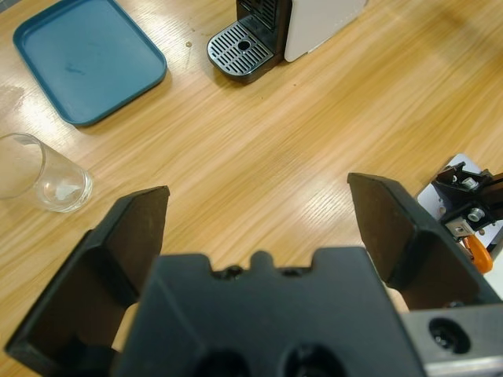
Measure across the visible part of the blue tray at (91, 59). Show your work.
Physical size ≈ 17.0 cm
Edge pixels: (40, 84), (135, 24)
Size in the image = √((135 - 40)² + (84 - 24)²) = 112 px
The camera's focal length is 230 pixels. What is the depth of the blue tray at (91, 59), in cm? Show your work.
Distance from the camera = focal length · physical size / size in the image = 230 · 17.0 / 112 = 34.9 cm
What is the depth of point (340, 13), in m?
0.349
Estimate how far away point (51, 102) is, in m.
0.324
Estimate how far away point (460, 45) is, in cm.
39.5
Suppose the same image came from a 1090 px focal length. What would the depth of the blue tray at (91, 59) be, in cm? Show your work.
Distance from the camera = focal length · physical size / size in the image = 1090 · 17.0 / 112 = 165.4 cm
